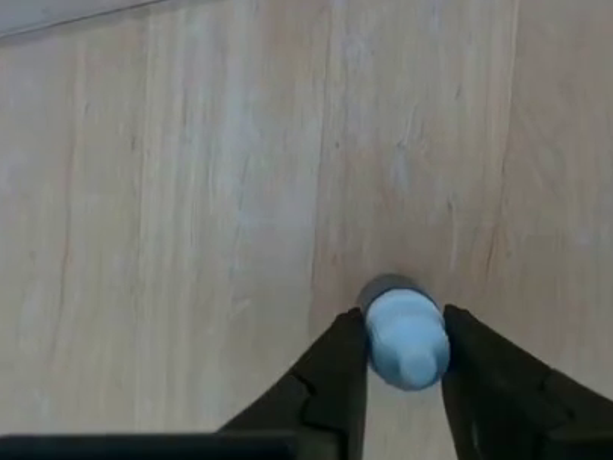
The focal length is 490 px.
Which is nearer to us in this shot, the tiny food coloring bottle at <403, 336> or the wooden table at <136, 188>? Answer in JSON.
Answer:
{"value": "tiny food coloring bottle"}
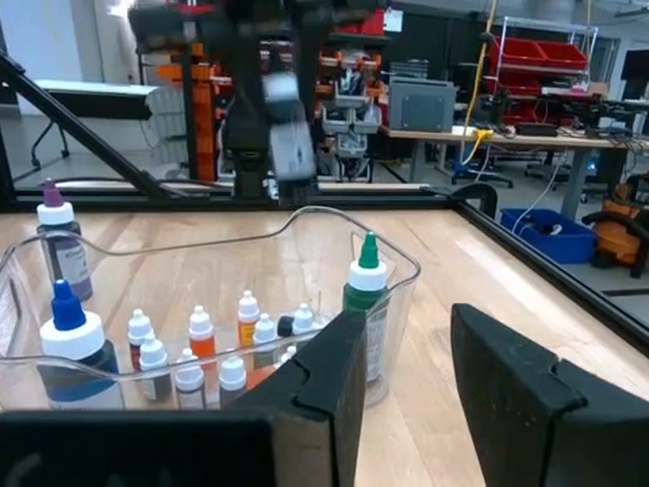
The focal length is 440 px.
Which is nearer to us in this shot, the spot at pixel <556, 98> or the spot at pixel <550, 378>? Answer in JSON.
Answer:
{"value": "spot at pixel <550, 378>"}
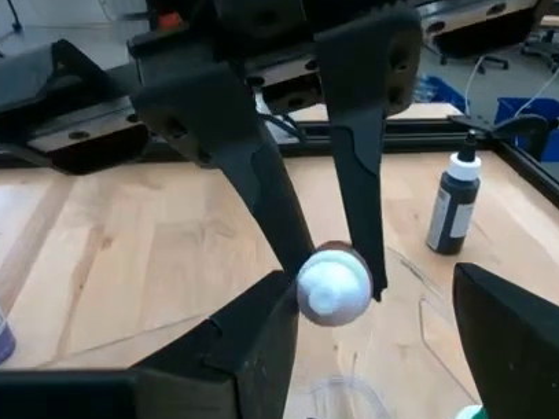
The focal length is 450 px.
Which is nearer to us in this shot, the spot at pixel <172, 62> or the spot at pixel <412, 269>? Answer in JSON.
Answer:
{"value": "spot at pixel <172, 62>"}
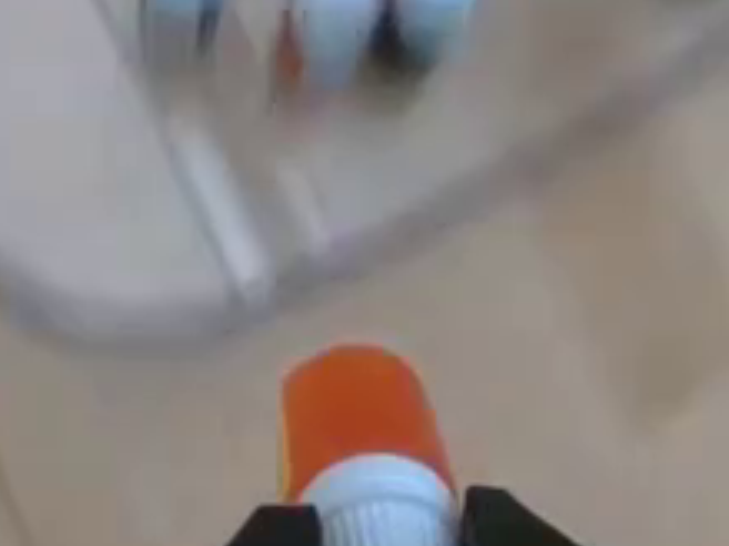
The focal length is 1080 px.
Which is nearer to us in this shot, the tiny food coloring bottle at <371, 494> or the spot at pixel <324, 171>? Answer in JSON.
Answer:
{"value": "tiny food coloring bottle at <371, 494>"}
